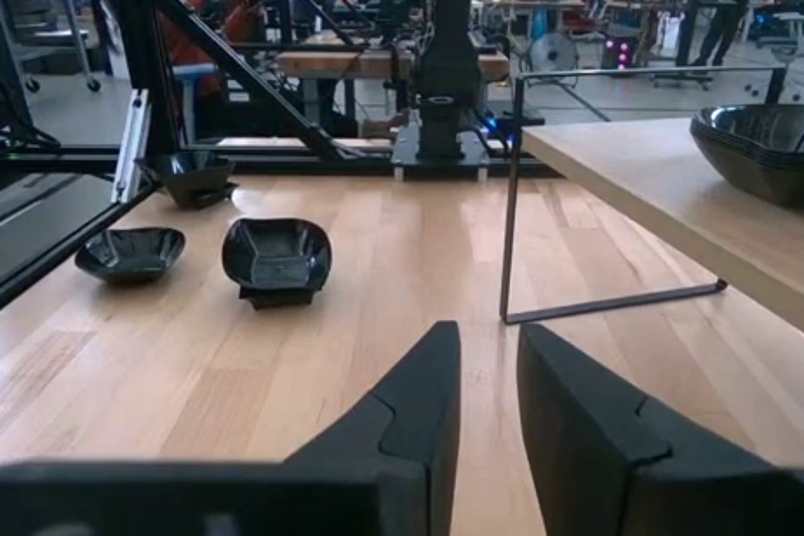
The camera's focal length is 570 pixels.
Estimate the square glossy black dish at pixel (275, 254)'s real width, not how big it looks in the image. Answer in centimeters.
Answer: 8.7
What's the camera depth reading for the square glossy black dish at pixel (275, 254) in centimeters?
Answer: 50.5
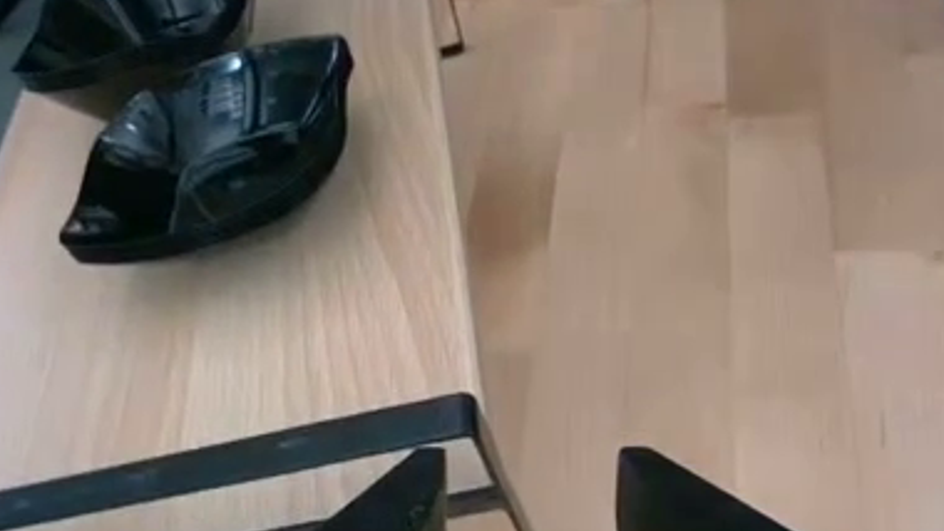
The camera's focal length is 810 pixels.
What's the camera depth reading for the glossy black mini shaped plate at pixel (219, 150) in centimeters?
Answer: 26.4
